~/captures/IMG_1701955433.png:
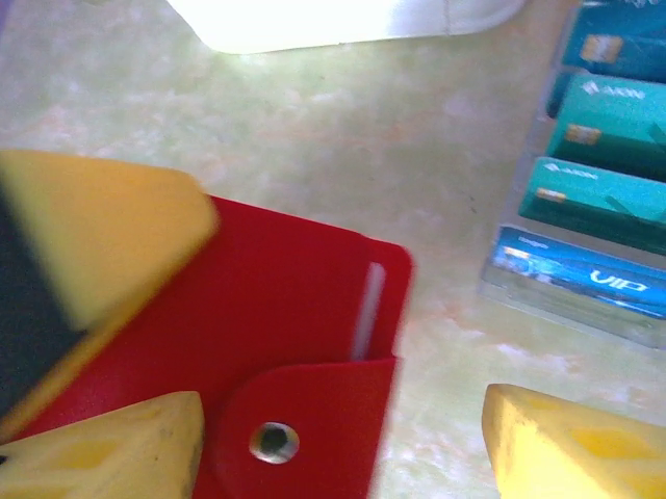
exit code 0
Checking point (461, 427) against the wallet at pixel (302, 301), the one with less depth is the wallet at pixel (302, 301).
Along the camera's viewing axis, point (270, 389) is 95 millimetres out.
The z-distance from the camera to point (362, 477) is 94 millimetres.
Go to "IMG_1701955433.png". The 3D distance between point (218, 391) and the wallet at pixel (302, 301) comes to 28 millimetres.
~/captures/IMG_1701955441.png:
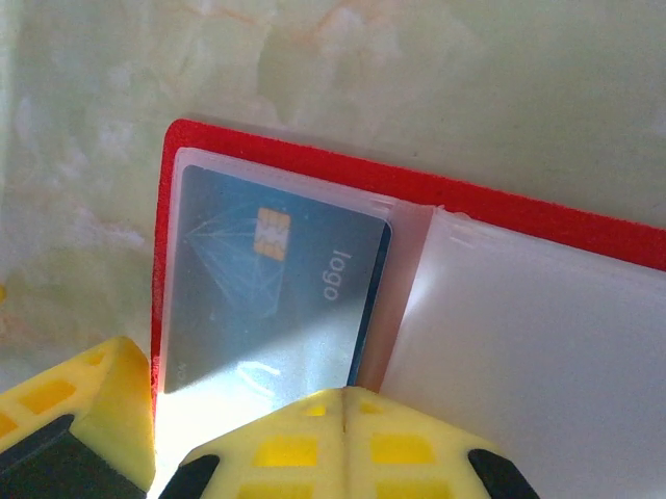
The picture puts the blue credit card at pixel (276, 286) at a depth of 91 millimetres.
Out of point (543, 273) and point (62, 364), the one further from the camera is point (62, 364).
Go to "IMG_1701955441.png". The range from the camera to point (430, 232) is 78 millimetres.
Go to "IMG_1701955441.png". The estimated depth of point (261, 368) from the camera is 98 millimetres.
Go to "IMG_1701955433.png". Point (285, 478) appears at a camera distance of 94 millimetres.
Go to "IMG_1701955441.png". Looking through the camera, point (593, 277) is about 68 millimetres away.
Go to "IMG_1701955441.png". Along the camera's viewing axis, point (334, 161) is 86 millimetres out.
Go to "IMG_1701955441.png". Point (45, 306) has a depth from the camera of 159 millimetres.
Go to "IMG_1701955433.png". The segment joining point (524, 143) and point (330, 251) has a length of 186 millimetres.
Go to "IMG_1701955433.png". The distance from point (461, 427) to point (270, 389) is 164 millimetres.
